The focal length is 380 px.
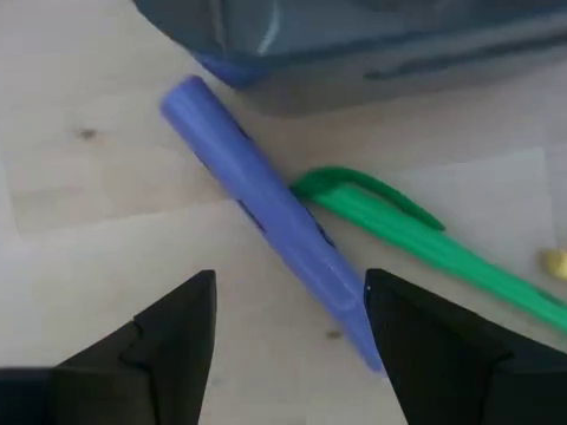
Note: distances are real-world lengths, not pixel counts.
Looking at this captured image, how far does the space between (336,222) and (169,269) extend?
67 mm

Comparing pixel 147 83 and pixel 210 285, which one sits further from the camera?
pixel 147 83

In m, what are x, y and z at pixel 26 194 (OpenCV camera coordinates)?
(-0.102, -0.007, 0.143)

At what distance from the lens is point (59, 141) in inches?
5.57

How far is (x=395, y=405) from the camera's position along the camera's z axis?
15.4 centimetres

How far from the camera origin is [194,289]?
0.293 ft

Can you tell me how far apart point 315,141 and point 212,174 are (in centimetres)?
4.1

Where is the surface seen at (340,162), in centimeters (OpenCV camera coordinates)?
(2.1, -1.9, 14.5)

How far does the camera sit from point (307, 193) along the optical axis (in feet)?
0.47

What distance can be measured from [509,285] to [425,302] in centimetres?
8.1

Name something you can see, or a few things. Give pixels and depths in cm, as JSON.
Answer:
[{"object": "purple marker", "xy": [267, 213], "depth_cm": 13.3}, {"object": "green marker", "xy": [438, 247], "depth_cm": 14.3}]

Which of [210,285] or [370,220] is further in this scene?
[370,220]

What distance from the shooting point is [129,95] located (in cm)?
14.1

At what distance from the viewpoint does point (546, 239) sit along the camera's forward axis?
0.15 metres

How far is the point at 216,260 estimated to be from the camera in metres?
0.15

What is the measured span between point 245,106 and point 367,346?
100mm

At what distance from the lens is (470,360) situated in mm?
64

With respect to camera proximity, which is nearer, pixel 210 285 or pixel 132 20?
pixel 210 285
